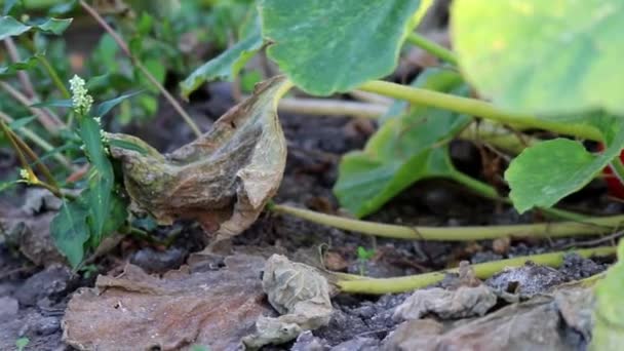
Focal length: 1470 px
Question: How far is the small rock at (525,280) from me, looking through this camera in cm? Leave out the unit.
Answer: 87.7

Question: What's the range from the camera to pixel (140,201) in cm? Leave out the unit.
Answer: 95.1

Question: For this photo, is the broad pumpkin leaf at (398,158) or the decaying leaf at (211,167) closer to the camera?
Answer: decaying leaf

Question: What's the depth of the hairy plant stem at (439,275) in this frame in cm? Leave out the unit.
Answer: 93.4

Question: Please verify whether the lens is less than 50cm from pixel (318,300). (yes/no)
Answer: no

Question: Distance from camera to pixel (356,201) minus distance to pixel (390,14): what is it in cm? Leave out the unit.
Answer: 29.8

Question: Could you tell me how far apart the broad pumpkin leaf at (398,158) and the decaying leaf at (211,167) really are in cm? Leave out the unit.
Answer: 28.5

